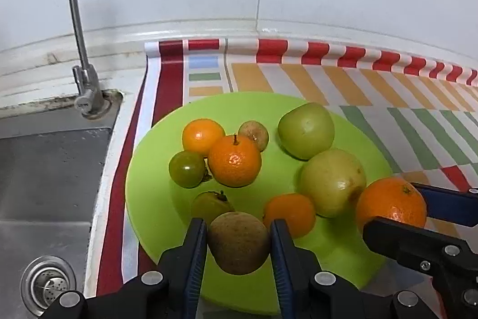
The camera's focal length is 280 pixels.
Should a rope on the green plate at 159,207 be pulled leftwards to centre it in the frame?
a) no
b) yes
a)
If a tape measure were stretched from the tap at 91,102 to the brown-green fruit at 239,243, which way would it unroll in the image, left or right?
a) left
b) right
b)
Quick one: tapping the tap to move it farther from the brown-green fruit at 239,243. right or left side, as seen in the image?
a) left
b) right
b)
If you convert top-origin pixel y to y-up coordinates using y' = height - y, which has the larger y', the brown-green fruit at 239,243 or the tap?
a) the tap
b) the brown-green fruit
a)
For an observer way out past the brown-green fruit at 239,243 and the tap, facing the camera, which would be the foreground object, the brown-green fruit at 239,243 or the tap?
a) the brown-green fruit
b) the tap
b)
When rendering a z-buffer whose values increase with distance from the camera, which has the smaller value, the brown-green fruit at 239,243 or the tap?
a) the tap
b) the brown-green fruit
b)
